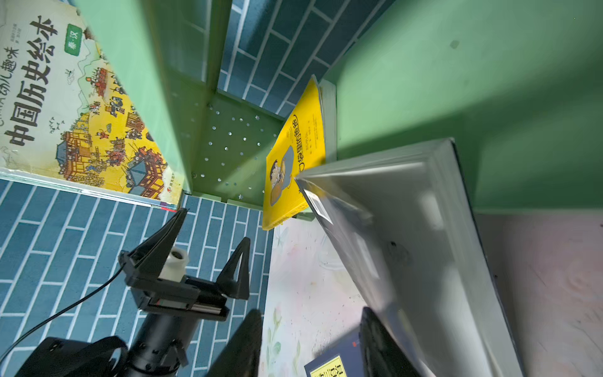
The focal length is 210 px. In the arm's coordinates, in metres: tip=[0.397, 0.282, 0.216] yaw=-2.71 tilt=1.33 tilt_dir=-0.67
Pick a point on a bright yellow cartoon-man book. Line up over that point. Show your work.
Bright yellow cartoon-man book: at (294, 156)
Where the gripper would land: (517, 328)
Gap right in the picture ≈ -0.121 m
Gap up in the picture ≈ 0.211 m
Picture right, in the arm's axes = (cos(yaw), sin(yaw)) = (cos(-2.71), sin(-2.71)) = (-0.908, -0.418)
Picture up, in the arm's axes = (-sin(yaw), cos(yaw)) = (0.418, -0.908)
Move = gap right × picture right + gap up × picture up = -0.121 × (-0.908, -0.418) + 0.211 × (0.418, -0.908) = (0.198, -0.141) m
Goal = tip + move = (0.397, 0.282) + (0.198, -0.141) = (0.595, 0.141) m
Distance to move = √(0.198² + (-0.141)²) = 0.243 m
Already lined up (within 0.02 m)? 0.243 ≥ 0.02, so no
